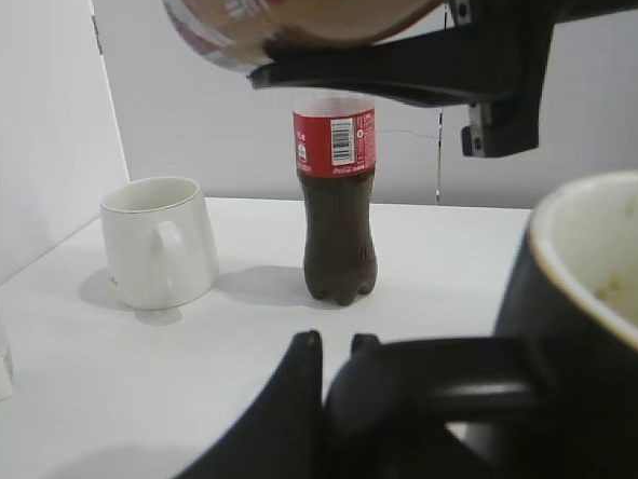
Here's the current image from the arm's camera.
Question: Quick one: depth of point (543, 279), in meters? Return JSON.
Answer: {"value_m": 0.072}

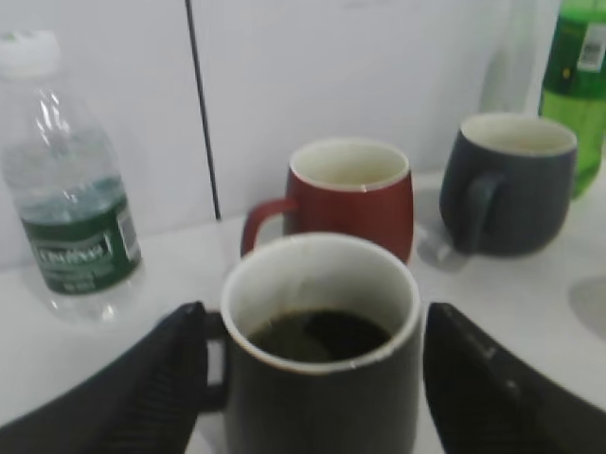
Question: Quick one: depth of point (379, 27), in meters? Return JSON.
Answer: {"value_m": 0.385}

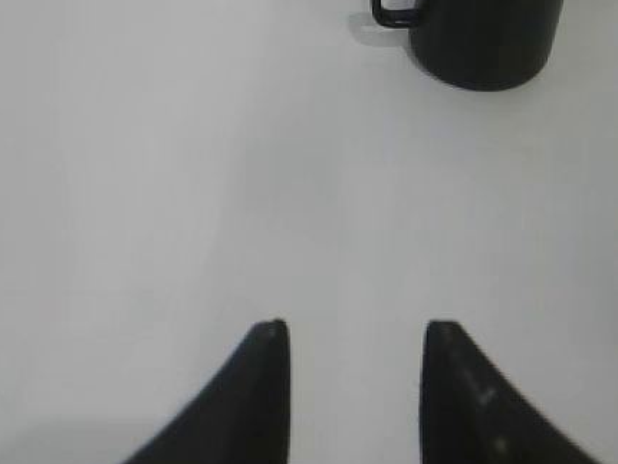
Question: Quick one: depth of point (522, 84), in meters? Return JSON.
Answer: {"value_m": 0.433}

